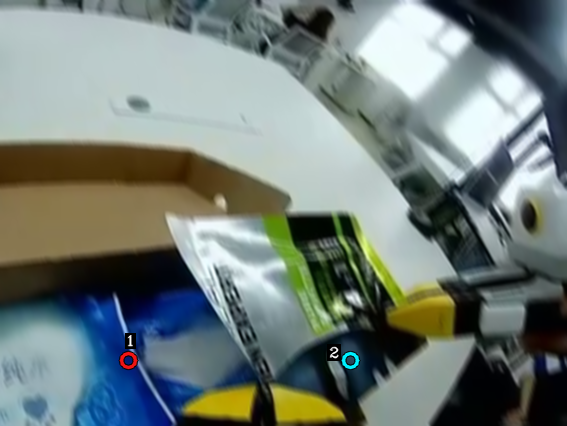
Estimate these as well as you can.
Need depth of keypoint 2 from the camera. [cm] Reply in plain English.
The range from the camera to keypoint 2 is 16.1 cm.

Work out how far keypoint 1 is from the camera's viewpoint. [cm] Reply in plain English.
Keypoint 1 is at a depth of 14.6 cm.

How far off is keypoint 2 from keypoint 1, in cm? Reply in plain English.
Measured point to point, keypoint 1 and keypoint 2 are 13.0 cm apart.

